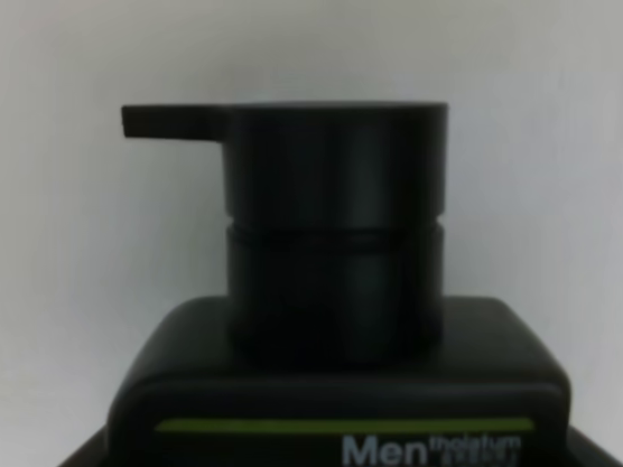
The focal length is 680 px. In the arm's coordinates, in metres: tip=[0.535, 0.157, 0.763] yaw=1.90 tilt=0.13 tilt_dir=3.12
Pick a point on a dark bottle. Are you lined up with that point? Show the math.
Dark bottle: pixel (336, 400)
Where the gripper would land: (330, 439)
Gap right in the picture: about -0.001 m
Gap up in the picture: about 0.022 m
Picture right, in the arm's axes = (cos(yaw), sin(yaw)) = (cos(1.90), sin(1.90)) = (-0.323, 0.946)
Picture up, in the arm's axes = (-sin(yaw), cos(yaw)) = (-0.946, -0.323)
Move = gap right * picture right + gap up * picture up = -0.001 * (-0.323, 0.946) + 0.022 * (-0.946, -0.323) = (-0.020, -0.008) m
Goal = tip + move = (0.535, 0.157) + (-0.020, -0.008) = (0.515, 0.149) m
Length of the move = sqrt((-0.020)^2 + (-0.008)^2) = 0.022 m
Lined up (within 0.02 m)? 0.022 >= 0.02, so no
